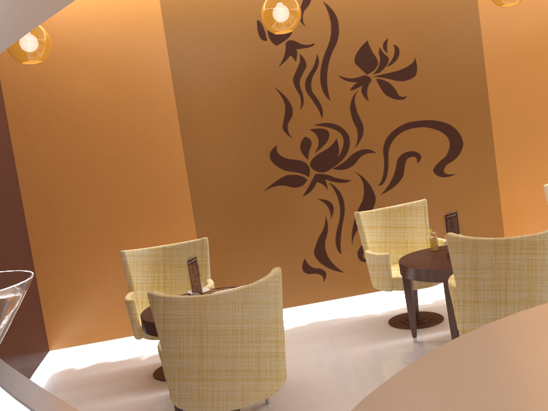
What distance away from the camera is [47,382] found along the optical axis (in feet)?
16.6

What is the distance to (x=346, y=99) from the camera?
5848mm

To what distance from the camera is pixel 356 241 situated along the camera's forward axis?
5964 millimetres

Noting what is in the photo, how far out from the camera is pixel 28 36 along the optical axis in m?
4.03

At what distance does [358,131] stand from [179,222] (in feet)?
6.42

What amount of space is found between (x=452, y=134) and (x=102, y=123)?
3.42 metres

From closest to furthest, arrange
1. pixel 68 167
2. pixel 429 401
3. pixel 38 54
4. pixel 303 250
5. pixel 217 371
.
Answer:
pixel 429 401, pixel 217 371, pixel 38 54, pixel 68 167, pixel 303 250

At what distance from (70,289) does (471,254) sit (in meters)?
3.75

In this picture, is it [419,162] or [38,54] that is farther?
[419,162]

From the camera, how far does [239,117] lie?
571cm

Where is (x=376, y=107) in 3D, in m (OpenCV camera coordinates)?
(1.01, -0.96, 5.90)

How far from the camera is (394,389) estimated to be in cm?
131

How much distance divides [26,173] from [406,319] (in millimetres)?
3661

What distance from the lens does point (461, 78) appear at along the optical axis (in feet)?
19.7

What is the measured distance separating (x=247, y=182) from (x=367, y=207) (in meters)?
1.23

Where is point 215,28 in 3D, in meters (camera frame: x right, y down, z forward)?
(-0.55, -1.67, 5.62)

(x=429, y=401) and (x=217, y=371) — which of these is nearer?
(x=429, y=401)

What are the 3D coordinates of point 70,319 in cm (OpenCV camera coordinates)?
(-191, 107, 562)

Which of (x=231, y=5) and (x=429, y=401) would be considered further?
(x=231, y=5)

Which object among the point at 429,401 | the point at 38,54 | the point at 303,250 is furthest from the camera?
the point at 303,250

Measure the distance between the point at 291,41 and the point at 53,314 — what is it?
11.2 ft

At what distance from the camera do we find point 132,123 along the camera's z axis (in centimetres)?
557

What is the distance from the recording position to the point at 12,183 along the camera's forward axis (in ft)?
17.3
